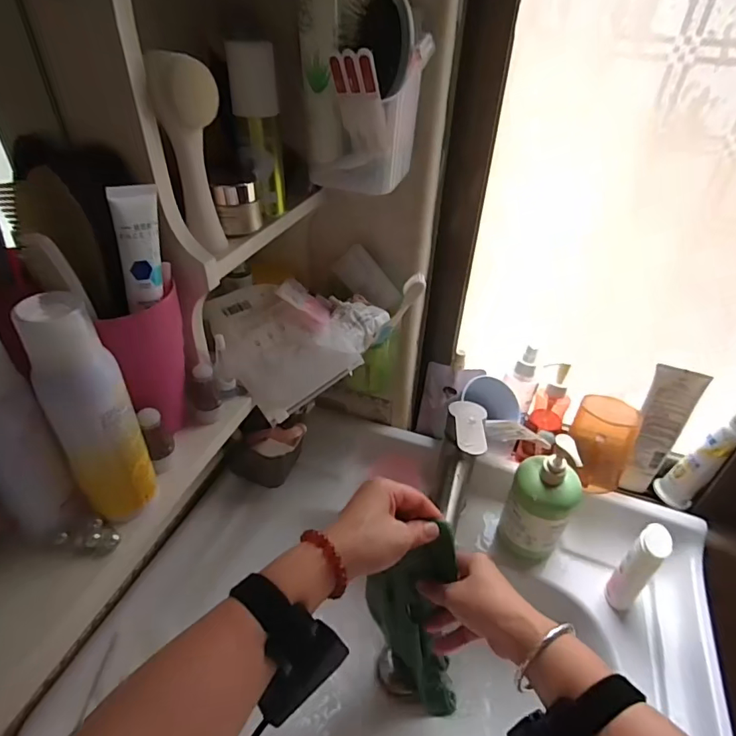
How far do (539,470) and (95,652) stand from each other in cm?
49.7

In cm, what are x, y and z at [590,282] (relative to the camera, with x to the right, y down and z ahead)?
(27.4, -10.5, 57.6)

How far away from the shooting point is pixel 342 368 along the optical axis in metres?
0.462

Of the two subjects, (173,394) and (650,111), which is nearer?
(173,394)

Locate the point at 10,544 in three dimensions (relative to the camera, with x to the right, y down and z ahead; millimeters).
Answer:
(-241, 119, 315)

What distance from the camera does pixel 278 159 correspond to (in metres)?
0.408

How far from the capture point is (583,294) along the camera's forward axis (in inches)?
23.05

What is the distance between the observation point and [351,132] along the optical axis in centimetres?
38.6

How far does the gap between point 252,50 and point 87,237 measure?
0.657ft

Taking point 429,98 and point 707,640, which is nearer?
point 429,98

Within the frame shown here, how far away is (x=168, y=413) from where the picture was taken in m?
0.359

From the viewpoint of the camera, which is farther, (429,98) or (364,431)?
(364,431)

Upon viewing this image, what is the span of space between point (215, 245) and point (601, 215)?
0.424 metres

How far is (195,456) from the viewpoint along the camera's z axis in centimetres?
37.8

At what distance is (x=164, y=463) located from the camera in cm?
35.3

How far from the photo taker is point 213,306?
18.15 inches

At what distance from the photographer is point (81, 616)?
46.1 centimetres

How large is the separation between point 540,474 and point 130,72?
515 mm

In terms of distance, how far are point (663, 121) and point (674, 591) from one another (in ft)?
1.685

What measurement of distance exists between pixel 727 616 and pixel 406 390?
62.6 cm

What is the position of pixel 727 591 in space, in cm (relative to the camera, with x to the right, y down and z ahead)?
(56.8, 35.2, 74.0)

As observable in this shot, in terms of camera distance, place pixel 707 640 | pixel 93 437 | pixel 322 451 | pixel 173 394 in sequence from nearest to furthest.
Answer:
pixel 93 437
pixel 173 394
pixel 707 640
pixel 322 451

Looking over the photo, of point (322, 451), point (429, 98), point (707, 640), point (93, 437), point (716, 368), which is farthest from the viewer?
point (322, 451)
